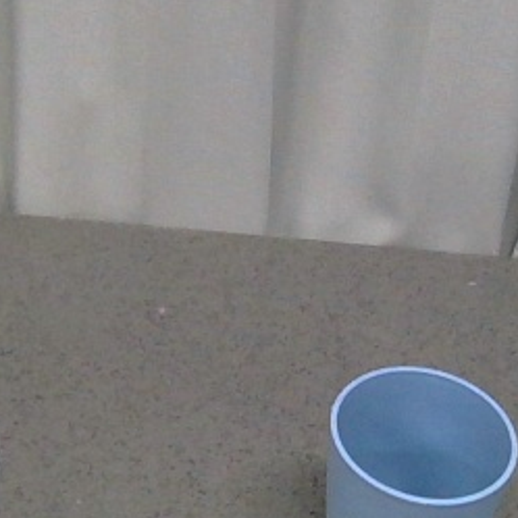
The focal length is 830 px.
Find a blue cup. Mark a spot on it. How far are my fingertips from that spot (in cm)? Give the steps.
Where the fingertips would meet: pixel (332, 449), depth ≈ 10.2 cm
Blue cup: pixel (423, 448), depth ≈ 39.5 cm
Forward = object depth - fingertip depth = 39.5 - 10.2 = 29.3 cm
Right of the fingertips ≈ 6.9 cm
Down from the fingertips ≈ 6.1 cm
Straight-line distance = √(forward² + right² + down²) = √(29.3² + 6.9² + 6.1²) = 30.7 cm
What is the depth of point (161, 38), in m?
0.586
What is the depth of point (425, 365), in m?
0.542
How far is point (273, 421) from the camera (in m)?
0.490
